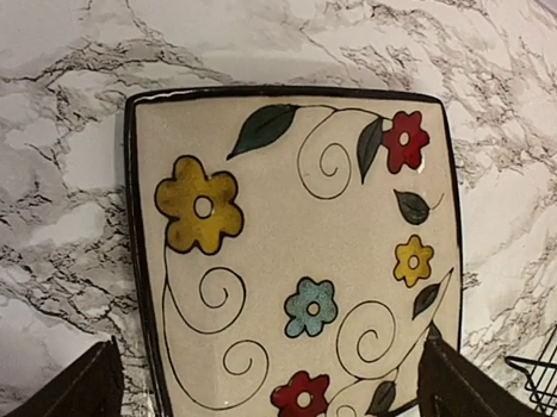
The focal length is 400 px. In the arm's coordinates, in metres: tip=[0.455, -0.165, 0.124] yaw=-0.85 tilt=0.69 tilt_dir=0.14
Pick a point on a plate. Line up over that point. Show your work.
Plate: pixel (294, 257)
Going straight down, the gripper lands at: (184, 294)
Offset right in the image ≈ 0.062 m
Offset up in the image ≈ 0.013 m
Image right, in the arm's axes = (cos(yaw), sin(yaw)) = (cos(-0.85), sin(-0.85)) = (0.660, -0.751)
Image up, in the arm's axes = (-sin(yaw), cos(yaw)) = (0.751, 0.660)
Move = offset right · image right + offset up · image up = 0.062 · (0.660, -0.751) + 0.013 · (0.751, 0.660) = (0.051, -0.038) m
New position = tip + move = (0.455, -0.165) + (0.051, -0.038) = (0.506, -0.203) m
Distance to move = √(0.051² + (-0.038)²) = 0.064 m
Lined up to begin with (within 0.02 m)? 0.064 ≥ 0.02, so no
